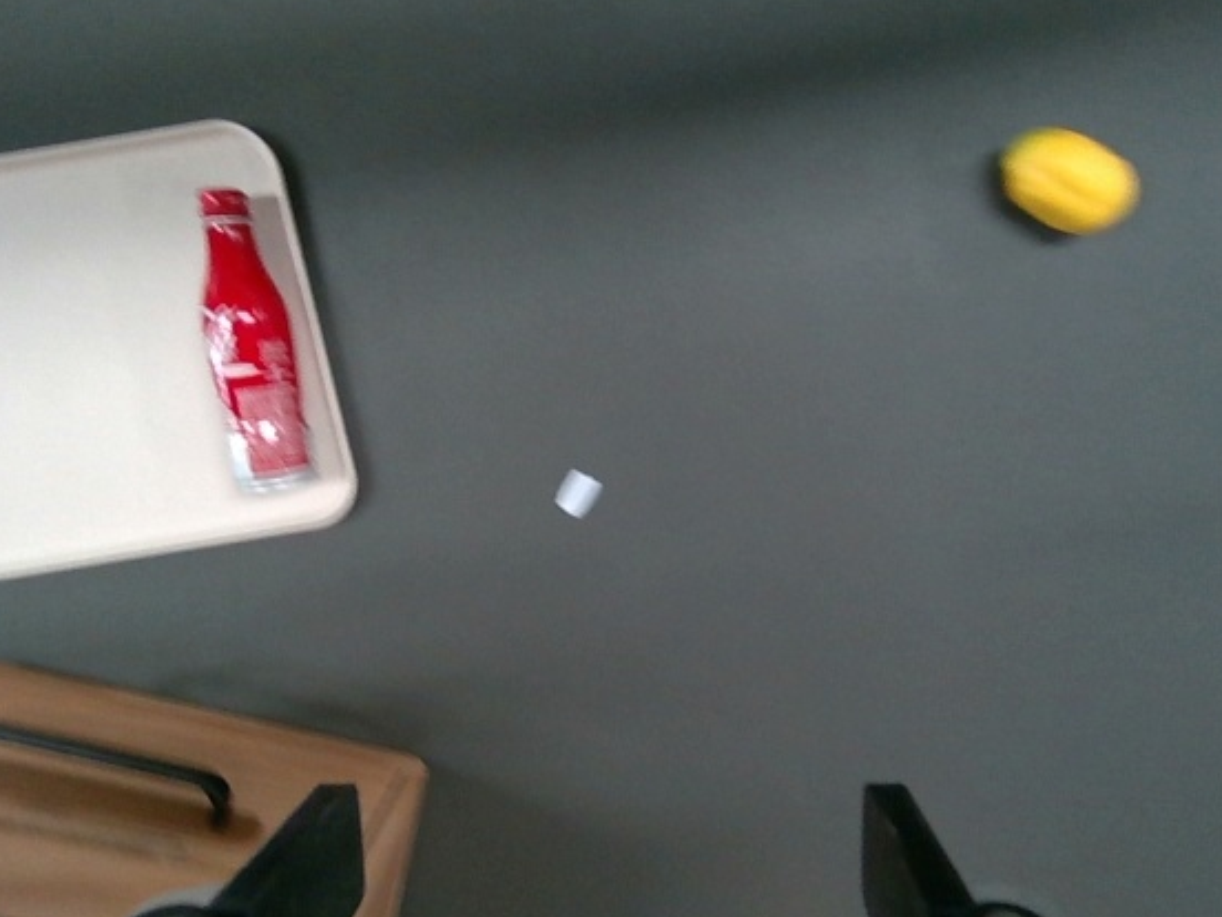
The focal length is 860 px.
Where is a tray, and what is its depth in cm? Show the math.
Position in the image: (83, 446)
Endpoints: (85, 142), (150, 554)
Span in the image = sqrt((150 - 85)**2 + (554 - 142)**2) = 417 px
Physical span ~ 27.4 cm
Depth = focal length * physical span / span in the image = 860 * 27.4 / 417 = 56.5 cm
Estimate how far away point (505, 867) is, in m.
0.66
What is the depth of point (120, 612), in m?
0.61
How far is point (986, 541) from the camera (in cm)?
61.6
